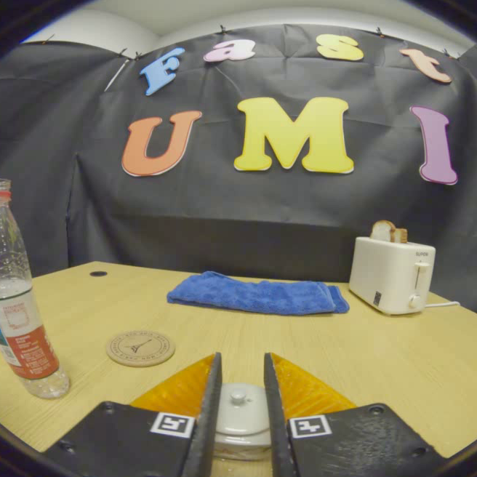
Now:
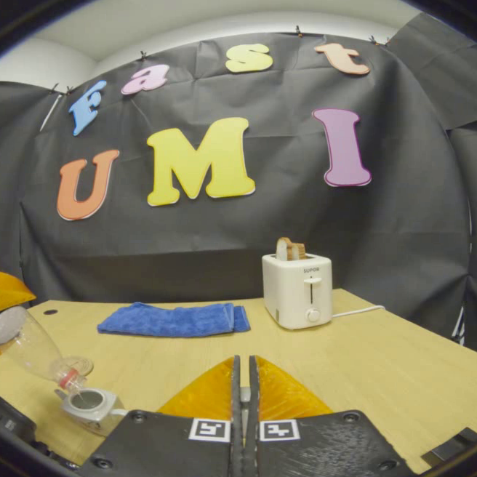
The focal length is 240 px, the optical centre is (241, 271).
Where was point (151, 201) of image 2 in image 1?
[238, 165]
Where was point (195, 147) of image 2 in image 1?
[292, 118]
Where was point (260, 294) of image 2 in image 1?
[344, 278]
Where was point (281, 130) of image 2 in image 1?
[379, 118]
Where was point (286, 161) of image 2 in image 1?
[385, 148]
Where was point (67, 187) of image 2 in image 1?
[137, 143]
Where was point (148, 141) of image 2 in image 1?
[239, 106]
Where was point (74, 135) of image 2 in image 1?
[147, 95]
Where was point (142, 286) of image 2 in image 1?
[213, 256]
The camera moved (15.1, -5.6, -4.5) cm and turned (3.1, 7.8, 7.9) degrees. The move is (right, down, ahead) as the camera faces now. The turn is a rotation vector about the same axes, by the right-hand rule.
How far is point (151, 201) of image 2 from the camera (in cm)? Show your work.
Same point in image 1: (238, 165)
Lens distortion: too large to triangulate
Depth ≈ 73.4 cm
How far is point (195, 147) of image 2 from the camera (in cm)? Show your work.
Same point in image 1: (292, 118)
Lens distortion: too large to triangulate
Depth ≈ 68.5 cm
